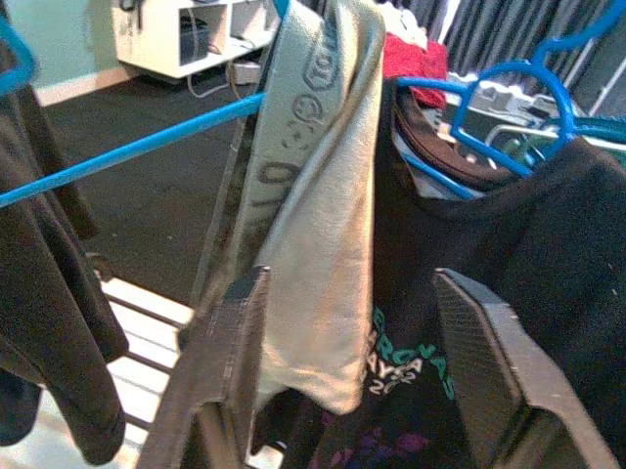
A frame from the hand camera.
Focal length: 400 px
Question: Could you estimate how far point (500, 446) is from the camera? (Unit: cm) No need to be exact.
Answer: 7

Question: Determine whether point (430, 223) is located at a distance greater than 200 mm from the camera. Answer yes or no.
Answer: yes

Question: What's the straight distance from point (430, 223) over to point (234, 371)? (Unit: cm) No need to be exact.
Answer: 24

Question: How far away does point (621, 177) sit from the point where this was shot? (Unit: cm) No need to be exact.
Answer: 20

